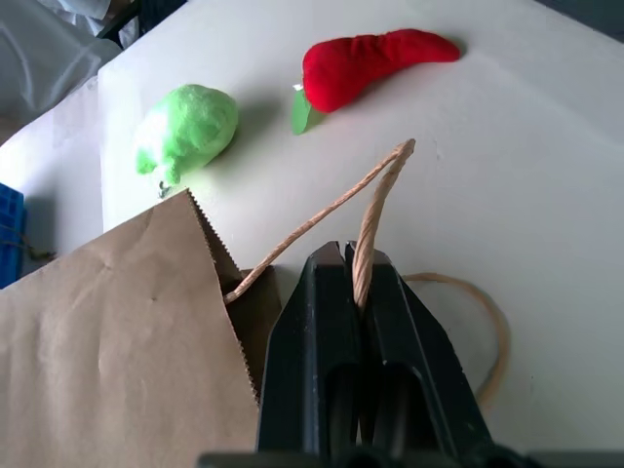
Input: Hey, could you tell me where the green plush toy sits relative to the gripper camera? Give me x, y, z in m, with the axes defined as x right, y down, z forward.
Output: (-0.087, -0.078, 0.273)
Input: Roughly where is the red chili pepper relative to the camera, in m? Use x right, y down, z forward for the axes and give x, y, z.
Output: (0.020, -0.112, 0.250)
